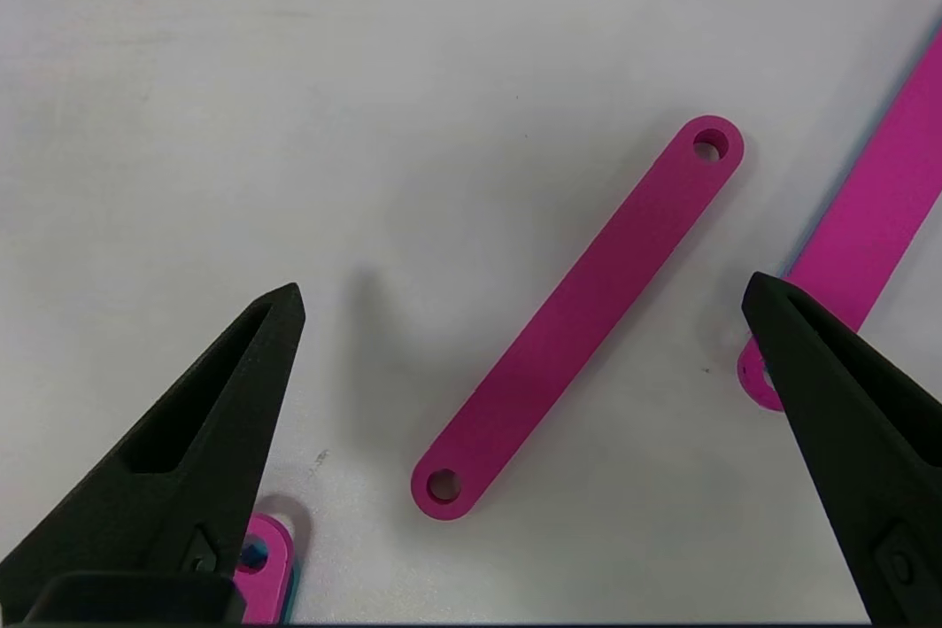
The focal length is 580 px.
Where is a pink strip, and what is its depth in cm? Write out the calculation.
Location: (485, 433)
Opposite edges: (423, 511), (730, 123)
Apparent size = sqrt((730 - 423)^2 + (511 - 123)^2) = 495 px
Actual size ≈ 12.7 cm
Distance = focal length * actual size / apparent size = 580 * 12.7 / 495 = 14.9 cm
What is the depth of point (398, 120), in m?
0.167
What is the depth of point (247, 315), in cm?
11.1
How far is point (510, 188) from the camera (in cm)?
16.1
